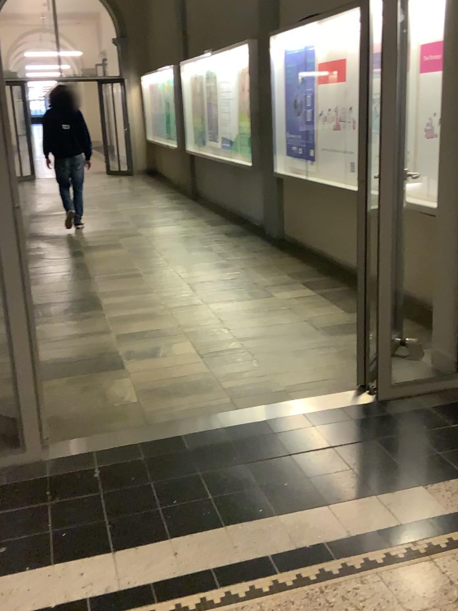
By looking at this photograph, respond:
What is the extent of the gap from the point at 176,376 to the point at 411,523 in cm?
176

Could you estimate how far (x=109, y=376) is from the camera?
3.94 metres

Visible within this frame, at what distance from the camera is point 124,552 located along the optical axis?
2390 millimetres

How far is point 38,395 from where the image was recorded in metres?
3.70

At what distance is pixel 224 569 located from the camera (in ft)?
7.49

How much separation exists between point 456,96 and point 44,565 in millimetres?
2771

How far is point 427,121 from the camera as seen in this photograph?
3.56 m

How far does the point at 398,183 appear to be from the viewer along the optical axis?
10.4 feet

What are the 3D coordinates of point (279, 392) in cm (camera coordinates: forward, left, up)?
(363, -27, -46)

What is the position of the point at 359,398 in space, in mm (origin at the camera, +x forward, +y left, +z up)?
(3492, -667, -473)

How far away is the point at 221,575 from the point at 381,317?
1592 mm

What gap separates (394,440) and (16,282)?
178 cm

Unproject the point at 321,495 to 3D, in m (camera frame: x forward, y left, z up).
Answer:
(2.68, -0.36, -0.73)

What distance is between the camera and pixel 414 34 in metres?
3.47

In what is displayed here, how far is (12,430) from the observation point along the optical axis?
10.8 ft

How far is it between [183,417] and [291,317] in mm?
1648

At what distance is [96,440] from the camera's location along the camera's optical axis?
3190 mm

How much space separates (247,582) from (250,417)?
118cm
